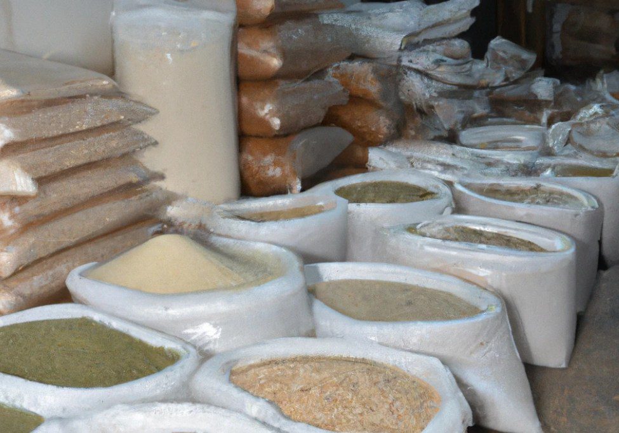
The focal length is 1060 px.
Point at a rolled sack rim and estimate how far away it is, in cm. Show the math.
Location: (331, 346)
Opposite edges: (195, 373), (456, 385)
Size in pixels = sqrt((456 - 195)^2 + (385 - 373)^2) = 261 px
True size: about 46.1 cm
Depth = focal length * true size / size in pixels = 1060 * 46.1 / 261 = 187.2 cm
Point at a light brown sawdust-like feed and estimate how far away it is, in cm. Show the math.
Location: (390, 301)
Opposite edges: (309, 289), (480, 311)
Size in pixels = sqrt((480 - 309)^2 + (311 - 289)^2) = 172 px
True size: about 35.3 cm
Depth = focal length * true size / size in pixels = 1060 * 35.3 / 172 = 217.5 cm
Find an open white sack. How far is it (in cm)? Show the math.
Location: (213, 306)
Opposite edges: (74, 300), (308, 302)
Size in pixels = sqrt((308 - 74)^2 + (302 - 300)^2) = 234 px
True size: about 44.1 cm
Depth = focal length * true size / size in pixels = 1060 * 44.1 / 234 = 199.8 cm
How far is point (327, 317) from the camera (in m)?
2.067
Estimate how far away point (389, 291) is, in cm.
219.7
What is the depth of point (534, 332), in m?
2.326
